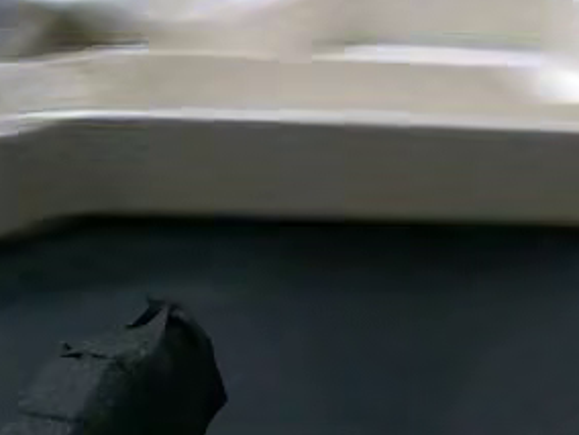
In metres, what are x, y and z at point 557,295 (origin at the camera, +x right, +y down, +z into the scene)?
(0.075, 0.022, 0.224)

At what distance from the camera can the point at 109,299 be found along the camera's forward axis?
229 millimetres

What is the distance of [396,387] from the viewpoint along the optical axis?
7.74 inches

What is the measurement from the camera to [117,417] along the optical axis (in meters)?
0.077

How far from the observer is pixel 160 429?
0.086 m

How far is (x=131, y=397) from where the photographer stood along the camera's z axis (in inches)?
3.14

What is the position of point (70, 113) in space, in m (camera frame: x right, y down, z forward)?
(-0.060, -0.028, 0.243)

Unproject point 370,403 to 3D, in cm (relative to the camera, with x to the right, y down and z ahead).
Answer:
(1.9, 4.4, 19.2)

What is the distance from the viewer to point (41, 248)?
25.1 cm

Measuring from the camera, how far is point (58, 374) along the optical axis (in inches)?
3.15

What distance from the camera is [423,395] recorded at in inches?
7.61

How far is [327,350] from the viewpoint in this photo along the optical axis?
209mm
